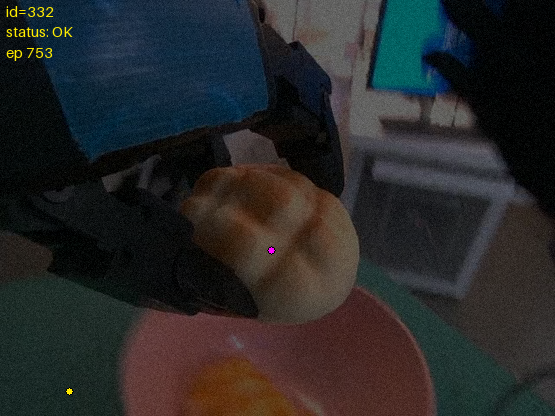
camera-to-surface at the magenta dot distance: 5 inches
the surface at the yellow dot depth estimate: 11 inches
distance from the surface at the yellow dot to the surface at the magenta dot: 11 inches
